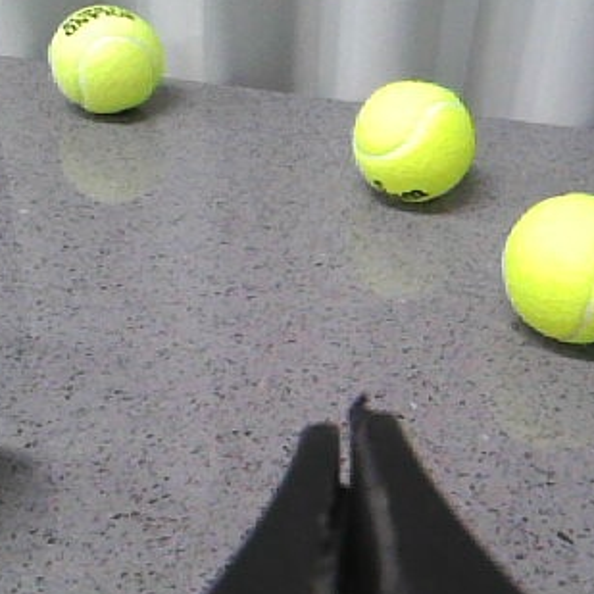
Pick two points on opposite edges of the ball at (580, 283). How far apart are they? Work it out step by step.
Real size ≈ 6.4 cm
Opposite edges: (580, 195), (580, 343)
Size in pixels = 343 - 195 = 148 px
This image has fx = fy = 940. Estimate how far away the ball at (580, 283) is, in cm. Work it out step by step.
Depth = focal length · real size / size in pixels = 940 · 6.4 / 148 = 40.6 cm
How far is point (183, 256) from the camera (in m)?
0.47
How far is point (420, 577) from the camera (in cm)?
7.8
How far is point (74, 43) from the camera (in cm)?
56.7
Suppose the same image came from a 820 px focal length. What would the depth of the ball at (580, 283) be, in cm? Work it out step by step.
Depth = focal length · real size / size in pixels = 820 · 6.4 / 148 = 35.5 cm
